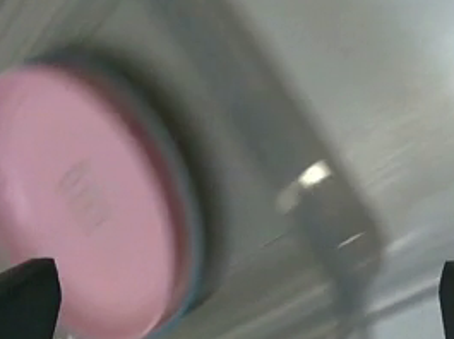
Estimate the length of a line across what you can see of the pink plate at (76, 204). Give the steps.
True size ≈ 19.6 cm
Edge pixels: (0, 74), (171, 318)
Apparent size = √((171 − 0)² + (318 − 74)²) = 298 px
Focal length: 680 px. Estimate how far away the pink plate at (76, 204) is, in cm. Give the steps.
Depth = focal length × true size ÷ apparent size = 680 × 19.6 ÷ 298 = 44.7 cm
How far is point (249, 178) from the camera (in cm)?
39.7
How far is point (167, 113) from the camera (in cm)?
41.7
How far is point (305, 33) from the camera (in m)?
0.342
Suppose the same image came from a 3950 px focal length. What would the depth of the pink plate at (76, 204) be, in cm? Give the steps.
Depth = focal length × true size ÷ apparent size = 3950 × 19.6 ÷ 298 = 259.8 cm
